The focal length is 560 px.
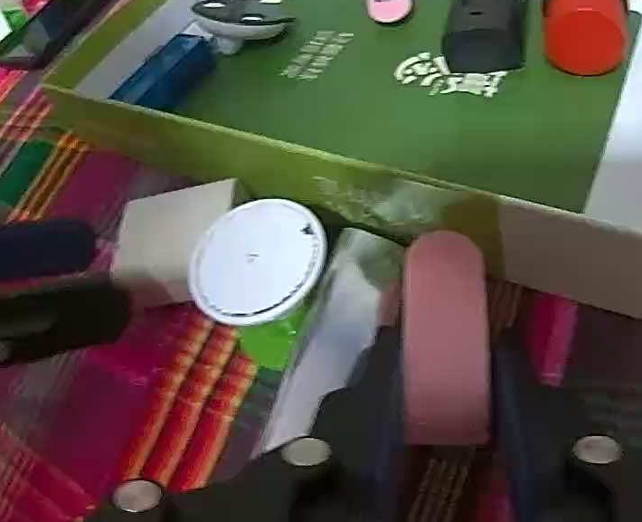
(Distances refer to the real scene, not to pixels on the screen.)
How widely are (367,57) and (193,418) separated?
0.470 ft

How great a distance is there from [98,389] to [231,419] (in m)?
0.05

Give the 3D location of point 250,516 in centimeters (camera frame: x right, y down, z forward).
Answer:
(-1.1, 3.4, 7.0)

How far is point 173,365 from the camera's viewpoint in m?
0.16

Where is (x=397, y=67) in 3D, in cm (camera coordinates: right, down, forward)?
(2.7, -7.1, 19.5)

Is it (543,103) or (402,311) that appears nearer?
(402,311)

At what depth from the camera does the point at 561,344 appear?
12.4cm

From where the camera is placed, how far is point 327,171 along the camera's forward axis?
5.31 inches

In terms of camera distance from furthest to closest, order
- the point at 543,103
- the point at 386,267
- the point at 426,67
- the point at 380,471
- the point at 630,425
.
1. the point at 426,67
2. the point at 543,103
3. the point at 386,267
4. the point at 630,425
5. the point at 380,471

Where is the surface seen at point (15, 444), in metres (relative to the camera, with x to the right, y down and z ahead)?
(-0.106, 0.063, 0.161)

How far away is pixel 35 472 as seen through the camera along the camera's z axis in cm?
15.3

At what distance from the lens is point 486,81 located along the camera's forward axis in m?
0.18

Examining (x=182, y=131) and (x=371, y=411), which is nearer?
(x=371, y=411)

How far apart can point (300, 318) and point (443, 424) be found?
0.144ft

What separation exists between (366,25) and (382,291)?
133mm

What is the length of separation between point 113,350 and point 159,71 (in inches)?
4.52

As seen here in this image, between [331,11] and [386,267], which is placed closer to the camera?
[386,267]

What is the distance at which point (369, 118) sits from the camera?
0.18 metres

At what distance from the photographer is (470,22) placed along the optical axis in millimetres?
167

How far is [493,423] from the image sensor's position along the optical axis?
107mm

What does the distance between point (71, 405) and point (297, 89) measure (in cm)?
13.9

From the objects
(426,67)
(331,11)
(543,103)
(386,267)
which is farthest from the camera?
(331,11)

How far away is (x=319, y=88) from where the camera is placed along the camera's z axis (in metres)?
0.20
